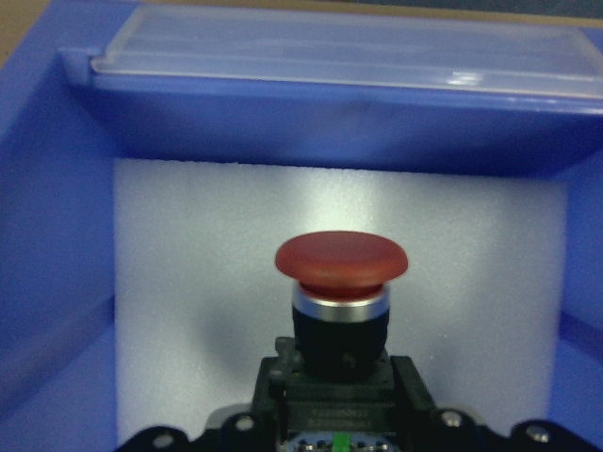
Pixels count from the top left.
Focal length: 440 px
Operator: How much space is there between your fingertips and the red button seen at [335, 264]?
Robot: 2.2in.
